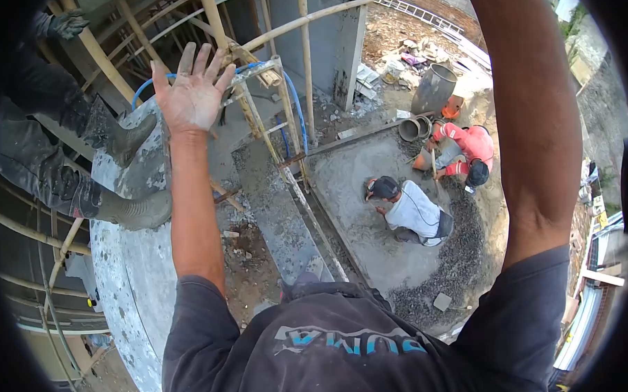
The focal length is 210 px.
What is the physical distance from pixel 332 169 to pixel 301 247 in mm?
1202

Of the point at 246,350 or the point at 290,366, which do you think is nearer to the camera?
the point at 290,366

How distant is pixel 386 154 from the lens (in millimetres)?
2384

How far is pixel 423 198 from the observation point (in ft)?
4.96

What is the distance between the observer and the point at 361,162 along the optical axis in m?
2.45

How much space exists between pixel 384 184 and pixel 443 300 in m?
1.51

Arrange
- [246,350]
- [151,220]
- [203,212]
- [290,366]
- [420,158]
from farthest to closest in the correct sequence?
[420,158]
[151,220]
[203,212]
[246,350]
[290,366]

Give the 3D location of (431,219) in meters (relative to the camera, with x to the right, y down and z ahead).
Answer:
(0.912, 0.190, 1.463)

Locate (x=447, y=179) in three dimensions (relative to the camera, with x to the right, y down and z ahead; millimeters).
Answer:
(1555, -171, 2120)

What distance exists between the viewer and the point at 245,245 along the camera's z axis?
2.34 meters

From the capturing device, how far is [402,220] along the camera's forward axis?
4.919 feet

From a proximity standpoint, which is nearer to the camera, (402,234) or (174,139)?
(174,139)

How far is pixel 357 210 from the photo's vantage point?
2228 millimetres

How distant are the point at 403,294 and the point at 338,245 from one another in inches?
35.11

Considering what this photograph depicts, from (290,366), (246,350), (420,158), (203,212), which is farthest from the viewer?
(420,158)

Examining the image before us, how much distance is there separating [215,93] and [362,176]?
7.180 ft

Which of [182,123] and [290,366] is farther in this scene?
[182,123]

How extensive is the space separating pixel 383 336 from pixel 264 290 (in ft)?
7.40

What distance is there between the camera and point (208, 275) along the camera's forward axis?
0.950 feet

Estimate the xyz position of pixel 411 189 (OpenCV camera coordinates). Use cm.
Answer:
(73.9, -4.7, 150.4)

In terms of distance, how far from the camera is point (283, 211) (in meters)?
1.49

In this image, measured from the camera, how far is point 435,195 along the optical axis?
2.10 m

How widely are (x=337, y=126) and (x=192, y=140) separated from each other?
2.74m
